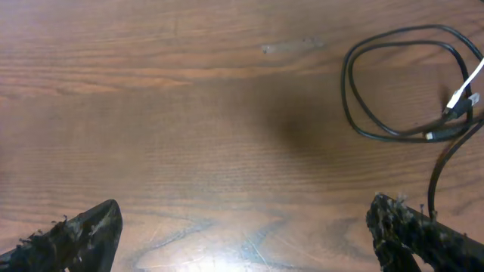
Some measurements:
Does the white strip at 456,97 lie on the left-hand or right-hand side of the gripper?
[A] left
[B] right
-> [B]
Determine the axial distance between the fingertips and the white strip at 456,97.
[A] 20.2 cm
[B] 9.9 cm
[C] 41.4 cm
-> [A]
